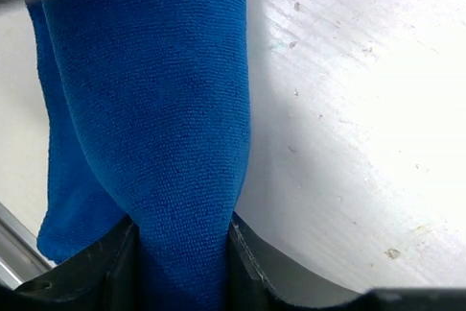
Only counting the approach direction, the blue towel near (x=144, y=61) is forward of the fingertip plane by 19 mm.
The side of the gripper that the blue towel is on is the left.
